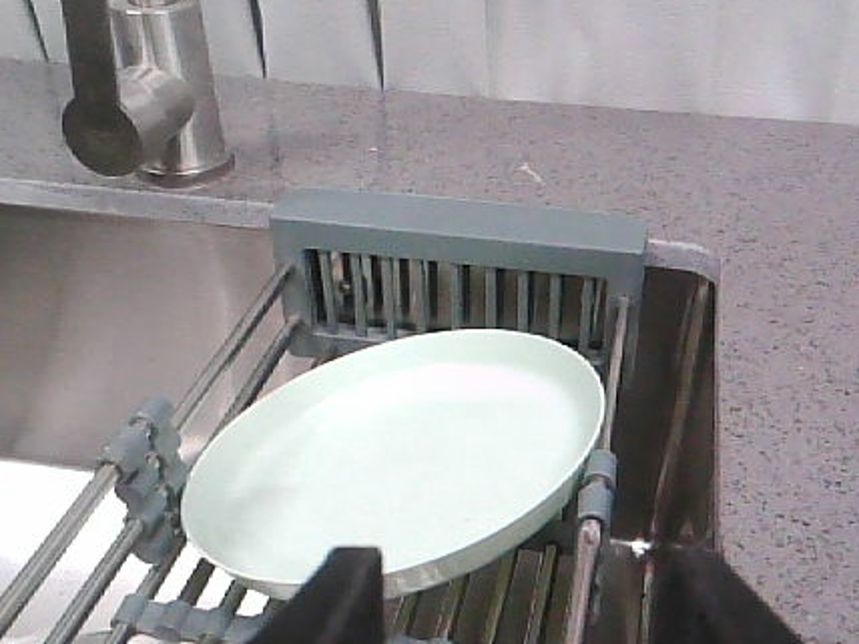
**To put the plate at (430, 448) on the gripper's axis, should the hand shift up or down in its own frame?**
Shift down.

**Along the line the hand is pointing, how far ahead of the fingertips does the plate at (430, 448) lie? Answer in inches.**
The plate at (430, 448) is 12 inches ahead.

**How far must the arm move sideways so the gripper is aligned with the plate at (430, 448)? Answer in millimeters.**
42 millimeters to the left.

